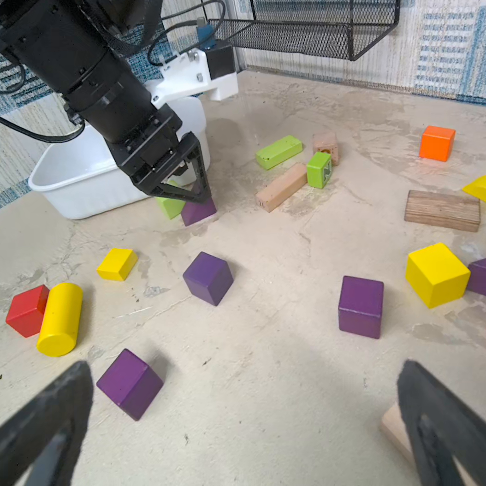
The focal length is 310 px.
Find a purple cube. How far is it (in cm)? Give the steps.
Pixel: (129, 383)
Opposite edges: (109, 366), (151, 401)
Span in the image = √((151 - 109)² + (401 - 366)²) = 55 px
Physical span ≈ 4.0 cm
Depth = focal length × physical span / span in the image = 310 × 4.0 / 55 = 22.5 cm
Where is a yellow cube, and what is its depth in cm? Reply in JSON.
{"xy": [437, 275], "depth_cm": 22.9}
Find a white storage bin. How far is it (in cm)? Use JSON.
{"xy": [96, 181], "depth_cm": 39.1}
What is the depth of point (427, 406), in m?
0.081
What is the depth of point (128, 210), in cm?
42.7
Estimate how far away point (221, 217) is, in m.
0.375
